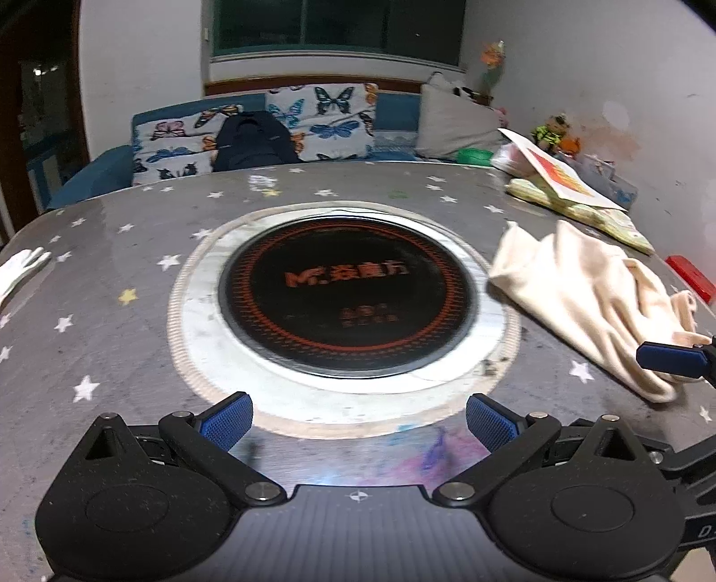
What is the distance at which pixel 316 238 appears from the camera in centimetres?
35.0

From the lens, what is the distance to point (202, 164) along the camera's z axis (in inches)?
53.20

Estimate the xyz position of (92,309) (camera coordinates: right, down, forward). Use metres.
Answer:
(-0.254, -0.006, 0.240)

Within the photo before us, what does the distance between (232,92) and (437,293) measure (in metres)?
2.149

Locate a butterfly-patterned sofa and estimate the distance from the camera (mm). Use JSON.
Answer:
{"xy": [297, 112], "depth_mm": 1487}

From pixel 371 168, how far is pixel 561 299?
399 millimetres

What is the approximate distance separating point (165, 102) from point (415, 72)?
6.003 feet

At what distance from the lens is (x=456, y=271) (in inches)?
12.69

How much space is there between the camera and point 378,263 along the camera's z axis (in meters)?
0.322

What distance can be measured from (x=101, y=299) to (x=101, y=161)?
1474mm

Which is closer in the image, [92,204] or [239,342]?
[239,342]

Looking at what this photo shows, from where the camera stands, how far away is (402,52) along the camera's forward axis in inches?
82.77

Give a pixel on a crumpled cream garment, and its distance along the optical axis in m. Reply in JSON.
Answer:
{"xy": [595, 300], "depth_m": 0.251}

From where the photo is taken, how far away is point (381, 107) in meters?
1.664

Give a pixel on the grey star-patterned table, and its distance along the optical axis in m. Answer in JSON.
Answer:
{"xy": [112, 313], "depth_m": 0.239}

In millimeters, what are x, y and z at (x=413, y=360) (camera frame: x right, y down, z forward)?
(37, 32, 230)

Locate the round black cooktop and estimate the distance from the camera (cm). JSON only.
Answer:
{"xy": [349, 291], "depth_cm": 28.5}

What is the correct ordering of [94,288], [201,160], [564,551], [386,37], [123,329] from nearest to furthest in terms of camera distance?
[564,551] → [123,329] → [94,288] → [201,160] → [386,37]

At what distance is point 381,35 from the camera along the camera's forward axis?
6.457ft

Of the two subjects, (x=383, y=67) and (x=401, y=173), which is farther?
(x=383, y=67)

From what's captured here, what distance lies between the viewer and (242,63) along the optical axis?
1728 mm
